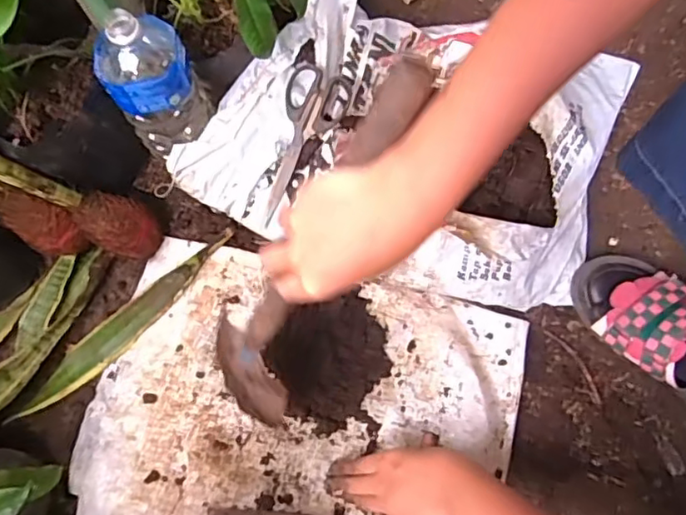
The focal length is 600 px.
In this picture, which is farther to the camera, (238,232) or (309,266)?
(238,232)

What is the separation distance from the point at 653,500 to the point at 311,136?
53.6 cm

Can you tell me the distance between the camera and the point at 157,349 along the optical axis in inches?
27.24

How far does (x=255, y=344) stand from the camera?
1.641ft

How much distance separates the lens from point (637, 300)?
639 millimetres

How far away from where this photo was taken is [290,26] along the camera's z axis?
75.2 cm

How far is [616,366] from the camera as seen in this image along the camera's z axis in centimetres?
67.8

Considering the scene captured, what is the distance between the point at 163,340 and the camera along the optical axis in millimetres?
693

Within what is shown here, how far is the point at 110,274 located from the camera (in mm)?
721

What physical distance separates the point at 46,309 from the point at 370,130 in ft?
1.689

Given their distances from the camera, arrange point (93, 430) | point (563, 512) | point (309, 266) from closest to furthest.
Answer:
point (309, 266) → point (563, 512) → point (93, 430)

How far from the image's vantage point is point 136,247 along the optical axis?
0.702 metres

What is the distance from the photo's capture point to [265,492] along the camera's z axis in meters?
0.644

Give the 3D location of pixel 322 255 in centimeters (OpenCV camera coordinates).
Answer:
(-1.2, -0.1, 37.0)

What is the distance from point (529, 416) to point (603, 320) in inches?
5.26

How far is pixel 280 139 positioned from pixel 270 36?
0.379 feet

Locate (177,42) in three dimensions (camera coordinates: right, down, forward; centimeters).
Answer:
(-17.2, -22.4, 62.3)

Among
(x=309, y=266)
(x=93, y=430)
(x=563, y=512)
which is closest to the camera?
(x=309, y=266)

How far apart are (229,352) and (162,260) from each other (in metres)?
0.221

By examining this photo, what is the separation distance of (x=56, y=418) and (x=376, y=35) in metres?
0.589

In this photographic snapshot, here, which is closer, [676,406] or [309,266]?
[309,266]

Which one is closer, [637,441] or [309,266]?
[309,266]

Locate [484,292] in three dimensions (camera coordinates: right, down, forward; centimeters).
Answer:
(15.9, 3.9, 66.7)
